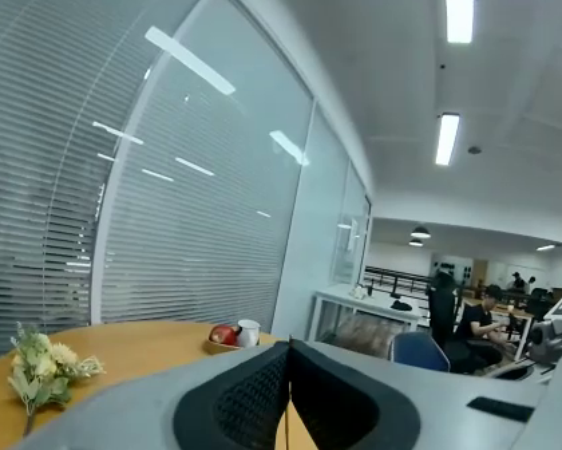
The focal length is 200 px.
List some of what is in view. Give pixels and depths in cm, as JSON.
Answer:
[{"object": "cup", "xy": [246, 334], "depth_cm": 55.9}]

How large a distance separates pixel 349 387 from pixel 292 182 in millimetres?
1405

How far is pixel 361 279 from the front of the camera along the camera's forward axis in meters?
3.964

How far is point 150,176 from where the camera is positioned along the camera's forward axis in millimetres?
645

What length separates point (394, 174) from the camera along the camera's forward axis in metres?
3.997

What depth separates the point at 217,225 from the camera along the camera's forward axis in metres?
0.914

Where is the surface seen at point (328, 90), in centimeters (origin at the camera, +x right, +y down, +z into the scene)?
(47.6, -137.3, 184.2)

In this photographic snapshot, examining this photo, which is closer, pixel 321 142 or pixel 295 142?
pixel 295 142

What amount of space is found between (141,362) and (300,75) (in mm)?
1852

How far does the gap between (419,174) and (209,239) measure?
175.80 inches

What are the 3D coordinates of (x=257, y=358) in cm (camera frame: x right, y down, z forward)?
(-1.1, 6.3, 8.3)

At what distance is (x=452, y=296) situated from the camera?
4.146 feet

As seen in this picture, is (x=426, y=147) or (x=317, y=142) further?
(x=426, y=147)

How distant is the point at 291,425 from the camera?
11.85 inches

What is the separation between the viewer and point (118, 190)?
556 millimetres

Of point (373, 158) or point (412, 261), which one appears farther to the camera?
point (412, 261)

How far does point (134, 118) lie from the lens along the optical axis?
564mm

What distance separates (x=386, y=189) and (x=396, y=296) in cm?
272.2
